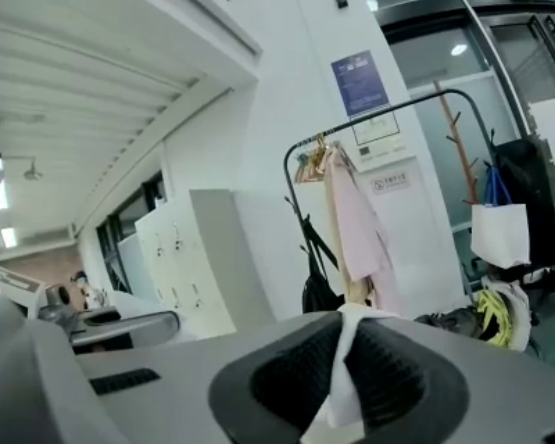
* **point (207, 43) vs the clothes rack seen at (419, 100) depth delta (cm):** 38.0
* **point (511, 121) depth estimate (cm):** 89.9
* **far object point (289, 226) vs point (515, 199):** point (289, 226)
* **foreground pick, point (412, 267) vs point (235, 81):** point (412, 267)
* **3D distance between the clothes rack seen at (419, 100) and point (515, 199) (cm):** 66.0
